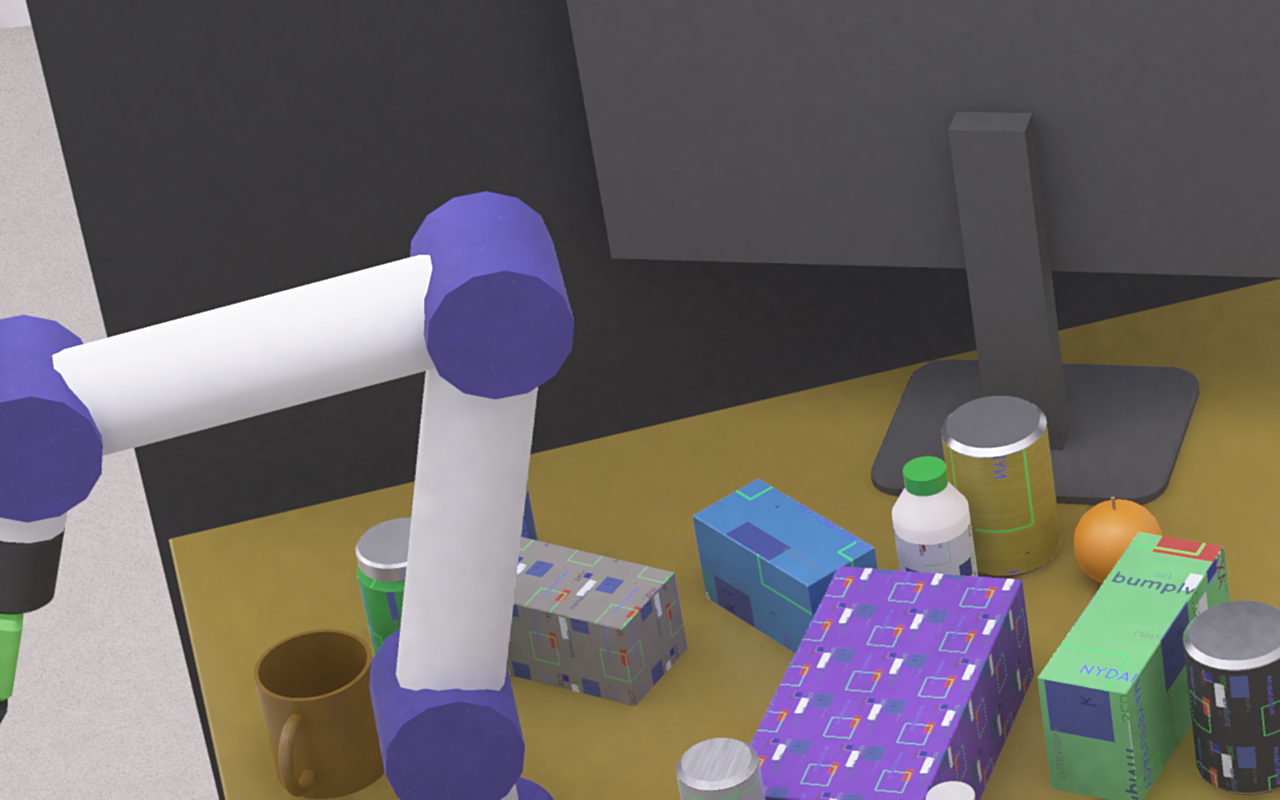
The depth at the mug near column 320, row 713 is 339 centimetres.
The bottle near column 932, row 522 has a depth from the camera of 345 centimetres.
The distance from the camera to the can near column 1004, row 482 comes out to 348 centimetres.
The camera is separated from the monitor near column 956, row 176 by 353 centimetres.
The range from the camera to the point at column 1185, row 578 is 334 centimetres.
